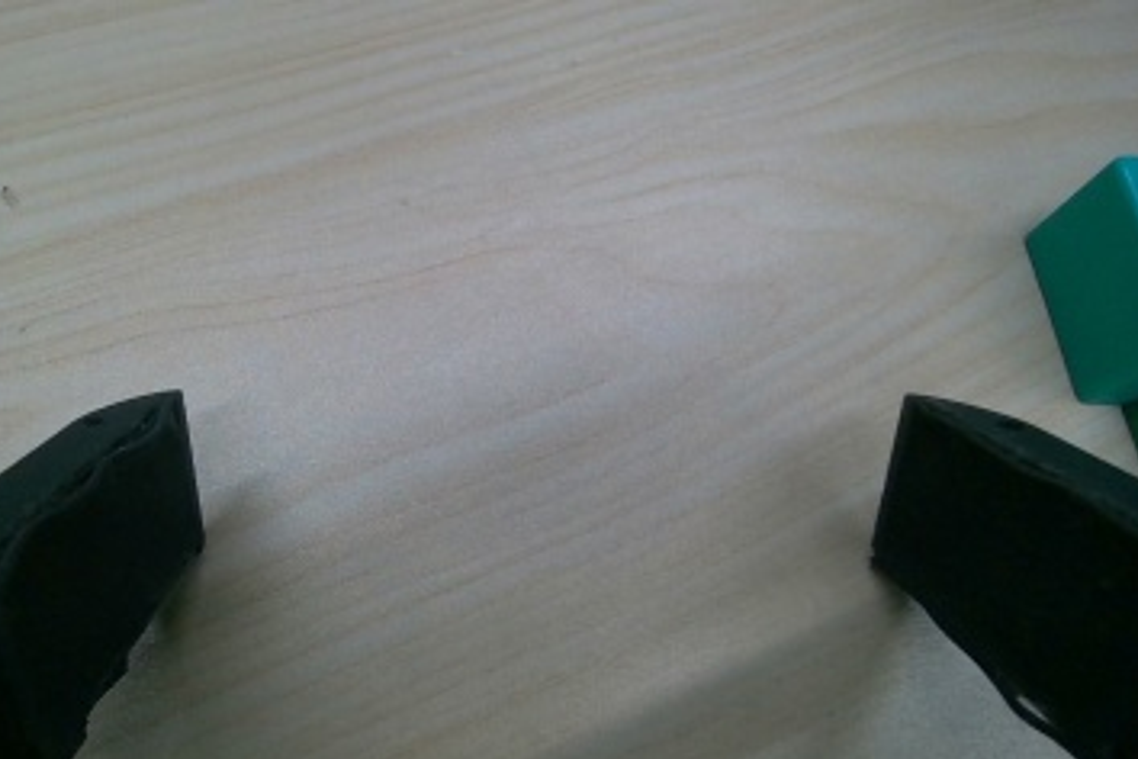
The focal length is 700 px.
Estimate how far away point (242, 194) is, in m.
0.124
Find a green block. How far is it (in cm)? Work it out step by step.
Pixel: (1094, 246)
Edge pixels: (1091, 181), (1091, 400)
Apparent size = 400 - 181 = 219 px
Real size ≈ 3.3 cm
Depth = focal length * real size / apparent size = 700 * 3.3 / 219 = 10.5 cm
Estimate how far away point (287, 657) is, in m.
0.090
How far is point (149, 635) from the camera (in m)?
0.091
